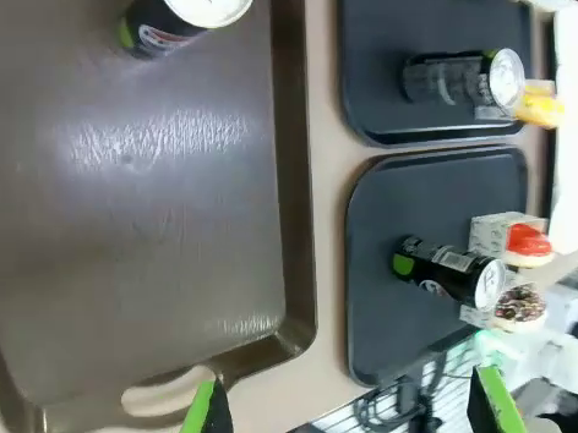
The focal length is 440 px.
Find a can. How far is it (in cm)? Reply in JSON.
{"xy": [469, 278], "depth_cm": 40.4}
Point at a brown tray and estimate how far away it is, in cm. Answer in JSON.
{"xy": [126, 229], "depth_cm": 29.7}
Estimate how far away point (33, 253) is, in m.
0.257
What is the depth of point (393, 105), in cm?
41.9
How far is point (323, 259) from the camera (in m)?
0.425
